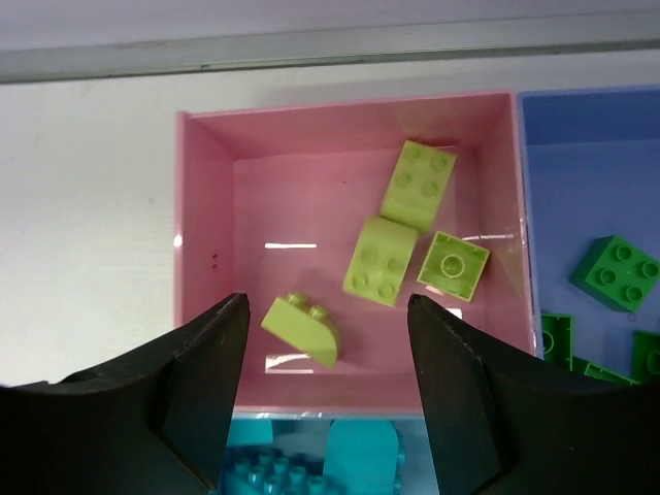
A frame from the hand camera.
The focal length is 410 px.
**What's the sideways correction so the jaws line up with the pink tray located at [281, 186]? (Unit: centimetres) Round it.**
left by 3 cm

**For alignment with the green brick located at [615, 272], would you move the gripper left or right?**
right

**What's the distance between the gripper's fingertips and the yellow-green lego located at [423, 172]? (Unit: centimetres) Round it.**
12 cm

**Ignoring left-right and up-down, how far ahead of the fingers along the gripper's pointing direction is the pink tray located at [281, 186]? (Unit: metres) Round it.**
0.12 m

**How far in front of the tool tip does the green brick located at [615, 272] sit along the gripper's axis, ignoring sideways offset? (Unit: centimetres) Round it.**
5 cm

